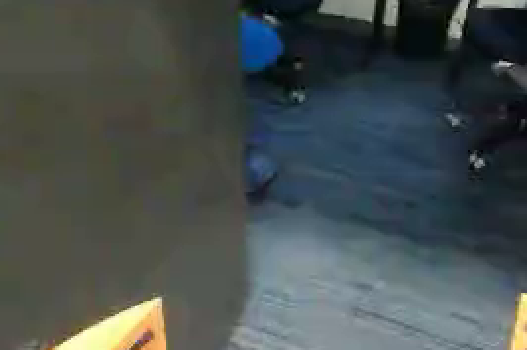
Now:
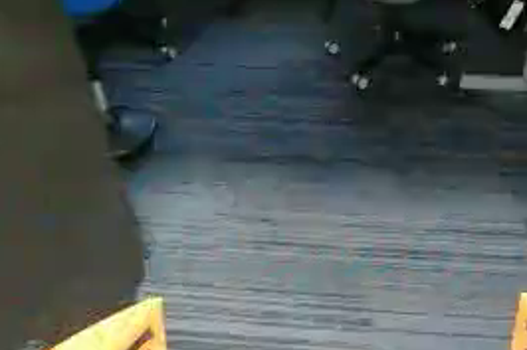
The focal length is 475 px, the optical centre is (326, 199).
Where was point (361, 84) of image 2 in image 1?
[478, 164]
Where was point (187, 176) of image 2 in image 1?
[296, 226]
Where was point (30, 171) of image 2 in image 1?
[189, 226]
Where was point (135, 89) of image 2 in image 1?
[264, 129]
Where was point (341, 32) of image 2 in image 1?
[465, 106]
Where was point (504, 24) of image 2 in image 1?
out of view
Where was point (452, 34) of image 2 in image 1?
out of view
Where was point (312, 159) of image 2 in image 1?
[417, 233]
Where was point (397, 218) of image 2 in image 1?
[495, 317]
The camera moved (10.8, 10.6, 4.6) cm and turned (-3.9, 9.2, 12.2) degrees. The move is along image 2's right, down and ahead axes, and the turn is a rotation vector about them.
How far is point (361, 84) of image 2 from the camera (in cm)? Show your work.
Match in image 1: (478, 164)
Lens distortion: small
Corrected for the turn = (478, 164) rotated by (3.9, -9.2, -12.2) degrees = (385, 111)
Parallax in y = 111 - 84 = 27 px
Pixels from centre = 111 - 199 = -88 px
Depth = (focal length * move down - pixels from centre * move ahead) / parallax = (475 * 10.6 - (-88) * 4.6) / 27 = (5035 - (-404.8)) / 27 = 5439.8 / 27 = 201.5 cm
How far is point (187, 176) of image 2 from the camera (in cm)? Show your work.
Match in image 1: (296, 226)
Lens distortion: small
Corrected for the turn = (296, 226) rotated by (3.9, -9.2, -12.2) degrees = (222, 208)
Parallax in x = 222 - 187 = 35 px
Pixels from centre = 222 - 326 = -104 px
Depth = (focal length * move right - pixels from centre * move ahead) / parallax = (475 * 10.8 - (-104) * 4.6) / 35 = (5130 - (-478.4)) / 35 = 5608.4 / 35 = 160.2 cm
